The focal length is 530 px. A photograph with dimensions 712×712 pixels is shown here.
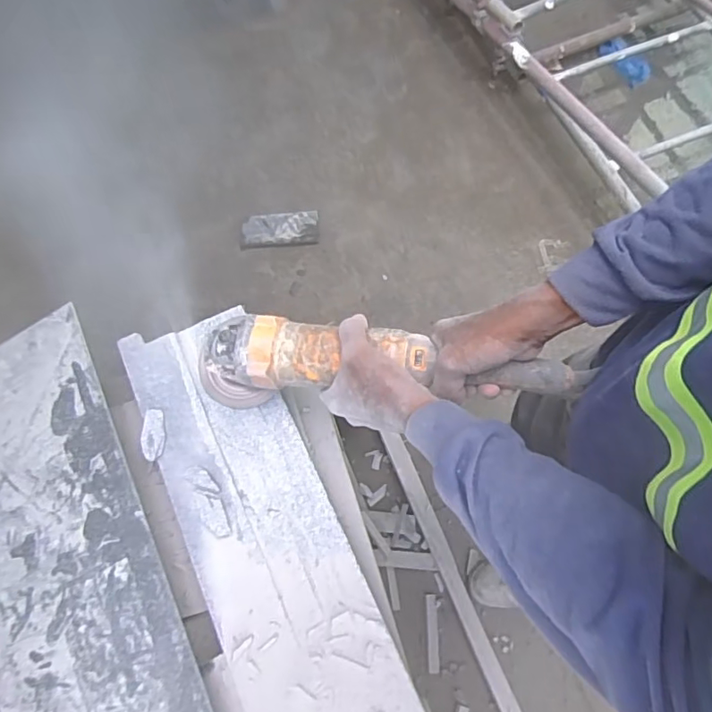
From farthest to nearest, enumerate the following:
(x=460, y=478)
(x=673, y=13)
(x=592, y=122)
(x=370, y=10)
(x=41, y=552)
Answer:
(x=370, y=10), (x=673, y=13), (x=592, y=122), (x=41, y=552), (x=460, y=478)

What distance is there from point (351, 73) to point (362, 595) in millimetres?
1713

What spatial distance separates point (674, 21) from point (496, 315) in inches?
74.86

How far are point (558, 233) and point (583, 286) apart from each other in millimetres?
1244

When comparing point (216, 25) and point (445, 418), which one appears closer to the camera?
point (445, 418)

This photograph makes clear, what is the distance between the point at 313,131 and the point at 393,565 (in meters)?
1.320

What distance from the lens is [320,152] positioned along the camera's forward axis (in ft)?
5.548

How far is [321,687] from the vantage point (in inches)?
19.44

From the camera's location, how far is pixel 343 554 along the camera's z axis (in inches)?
21.53

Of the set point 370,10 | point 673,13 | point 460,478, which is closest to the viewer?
point 460,478

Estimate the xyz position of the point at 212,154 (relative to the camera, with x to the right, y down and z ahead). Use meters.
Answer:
(-0.470, -0.660, 1.736)

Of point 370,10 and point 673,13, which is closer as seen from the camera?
point 673,13

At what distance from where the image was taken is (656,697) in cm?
25.3

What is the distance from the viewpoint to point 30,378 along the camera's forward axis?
0.608 meters

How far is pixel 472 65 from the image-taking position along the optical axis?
180.8 centimetres

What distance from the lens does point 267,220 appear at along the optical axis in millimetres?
1590

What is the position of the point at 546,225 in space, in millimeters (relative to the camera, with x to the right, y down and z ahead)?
(559, -381, 1553)

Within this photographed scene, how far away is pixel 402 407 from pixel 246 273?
4.027ft

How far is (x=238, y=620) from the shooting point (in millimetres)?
523

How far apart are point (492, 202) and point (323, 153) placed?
1.819 feet

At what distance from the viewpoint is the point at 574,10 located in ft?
6.226

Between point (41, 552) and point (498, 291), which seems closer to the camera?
point (41, 552)

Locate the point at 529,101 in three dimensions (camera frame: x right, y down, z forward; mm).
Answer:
(582, -851, 1774)
